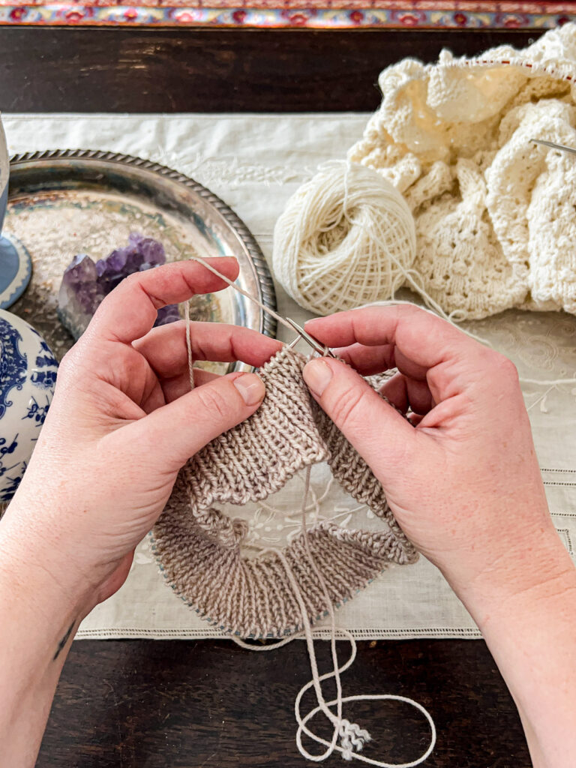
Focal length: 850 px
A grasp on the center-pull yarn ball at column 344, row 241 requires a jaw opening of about 8.1 cm.
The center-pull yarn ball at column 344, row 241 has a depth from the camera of 46.0 cm.
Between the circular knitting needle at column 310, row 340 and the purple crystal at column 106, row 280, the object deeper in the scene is the purple crystal.
